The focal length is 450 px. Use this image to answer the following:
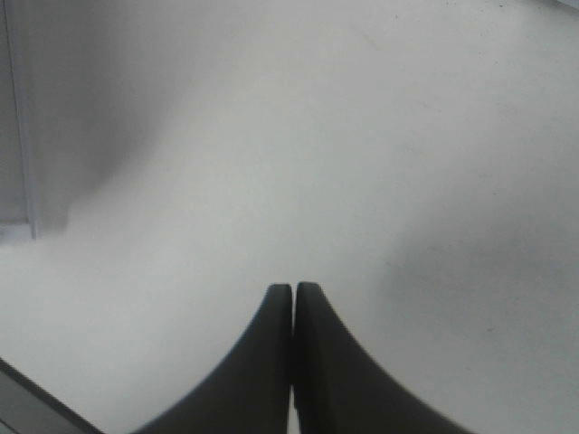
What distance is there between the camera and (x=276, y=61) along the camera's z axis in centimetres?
25.3

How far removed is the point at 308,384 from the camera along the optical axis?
0.085m

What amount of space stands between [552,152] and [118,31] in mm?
248

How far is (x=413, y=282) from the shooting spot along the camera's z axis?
9.27 inches

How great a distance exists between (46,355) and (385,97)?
0.801ft

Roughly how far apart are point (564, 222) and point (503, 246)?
31 mm

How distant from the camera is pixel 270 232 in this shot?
249mm

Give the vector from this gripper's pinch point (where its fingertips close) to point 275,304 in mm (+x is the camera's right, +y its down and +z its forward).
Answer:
(-3, -8, -18)

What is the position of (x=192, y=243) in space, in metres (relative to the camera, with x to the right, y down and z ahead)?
(-0.055, 0.025, 0.256)

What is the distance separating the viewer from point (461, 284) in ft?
0.760

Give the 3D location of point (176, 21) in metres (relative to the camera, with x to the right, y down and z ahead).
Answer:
(-0.065, -0.104, 0.264)

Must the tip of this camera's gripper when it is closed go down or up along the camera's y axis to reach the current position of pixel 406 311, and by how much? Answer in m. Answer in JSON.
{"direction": "down", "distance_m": 0.027}

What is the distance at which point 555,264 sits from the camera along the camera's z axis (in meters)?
0.225

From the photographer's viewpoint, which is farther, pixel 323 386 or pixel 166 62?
pixel 166 62

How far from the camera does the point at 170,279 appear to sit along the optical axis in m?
0.257

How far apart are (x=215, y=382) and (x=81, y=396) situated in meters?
0.234

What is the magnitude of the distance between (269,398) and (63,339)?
0.792 ft

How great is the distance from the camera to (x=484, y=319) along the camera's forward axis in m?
0.229

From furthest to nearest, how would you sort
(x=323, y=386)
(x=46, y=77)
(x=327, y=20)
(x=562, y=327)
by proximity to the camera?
(x=46, y=77) > (x=327, y=20) > (x=562, y=327) > (x=323, y=386)

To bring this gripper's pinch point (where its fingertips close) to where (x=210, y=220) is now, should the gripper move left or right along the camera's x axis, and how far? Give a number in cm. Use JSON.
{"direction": "left", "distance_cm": 4.5}

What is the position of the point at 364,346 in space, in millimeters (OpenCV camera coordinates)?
(39, 77, 238)

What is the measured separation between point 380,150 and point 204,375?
157mm

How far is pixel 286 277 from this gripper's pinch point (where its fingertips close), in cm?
12.6

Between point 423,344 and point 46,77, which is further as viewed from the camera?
point 46,77

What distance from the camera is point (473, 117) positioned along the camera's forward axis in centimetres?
23.4

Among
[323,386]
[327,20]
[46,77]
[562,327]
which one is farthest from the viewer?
[46,77]

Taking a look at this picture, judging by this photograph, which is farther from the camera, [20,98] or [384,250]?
[20,98]
